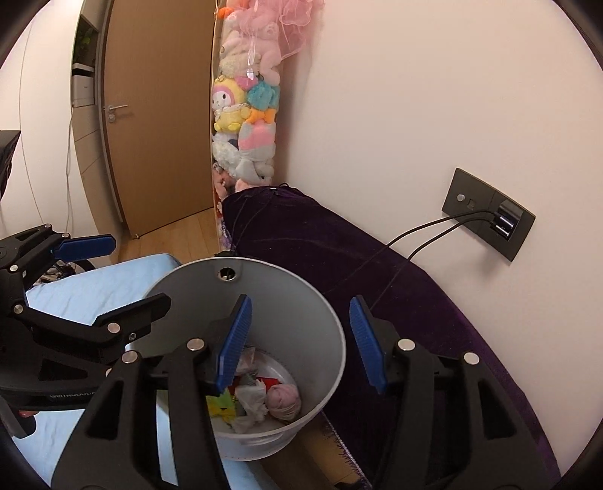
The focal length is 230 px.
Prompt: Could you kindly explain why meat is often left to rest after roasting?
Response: Resting helps the meat keep more of its juices when it is cut.

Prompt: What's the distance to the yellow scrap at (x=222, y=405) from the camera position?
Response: The yellow scrap at (x=222, y=405) sits 32.8 cm from the camera.

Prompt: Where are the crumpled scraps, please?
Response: The crumpled scraps are inside the round bin.

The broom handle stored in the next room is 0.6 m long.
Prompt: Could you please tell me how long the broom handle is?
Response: 0.6 m.

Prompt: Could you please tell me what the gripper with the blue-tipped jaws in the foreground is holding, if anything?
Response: It is not holding anything between its jaws.

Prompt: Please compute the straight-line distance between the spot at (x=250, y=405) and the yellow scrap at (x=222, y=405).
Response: The distance of the spot at (x=250, y=405) from the yellow scrap at (x=222, y=405) is about 7.6 cm.

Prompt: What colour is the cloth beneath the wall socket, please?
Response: Dark purple.

